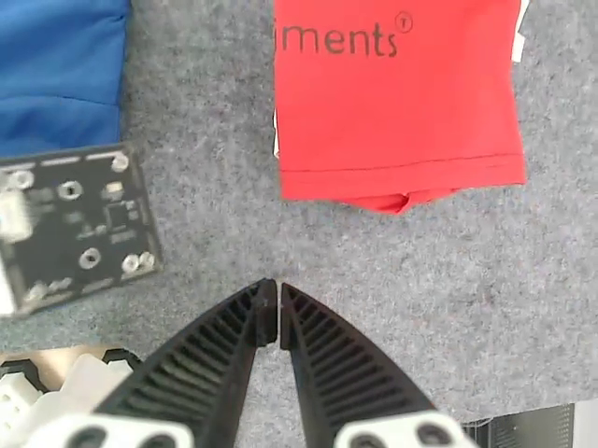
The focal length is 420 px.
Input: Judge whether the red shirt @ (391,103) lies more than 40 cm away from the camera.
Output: nope
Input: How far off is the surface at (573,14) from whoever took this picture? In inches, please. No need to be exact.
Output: 12 in
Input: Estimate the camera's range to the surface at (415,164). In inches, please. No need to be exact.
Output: 9 in
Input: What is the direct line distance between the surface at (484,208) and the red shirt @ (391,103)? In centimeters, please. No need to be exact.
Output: 12 cm
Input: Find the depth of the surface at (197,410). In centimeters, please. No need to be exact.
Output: 8 cm
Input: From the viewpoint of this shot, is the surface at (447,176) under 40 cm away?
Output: yep
